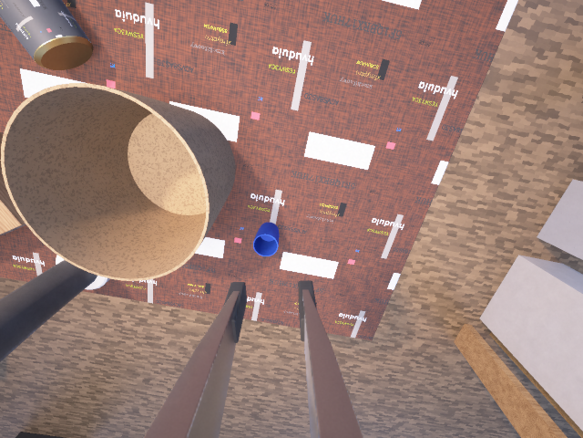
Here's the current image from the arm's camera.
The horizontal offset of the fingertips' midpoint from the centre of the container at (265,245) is 9.3 centimetres.
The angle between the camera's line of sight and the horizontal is 68 degrees.
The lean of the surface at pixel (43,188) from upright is 3 degrees.
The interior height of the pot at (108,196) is 16.2 centimetres.
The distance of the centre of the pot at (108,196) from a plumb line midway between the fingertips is 16.5 centimetres.
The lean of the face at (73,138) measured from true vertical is 4 degrees.
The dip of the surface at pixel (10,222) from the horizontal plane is 1 degree.
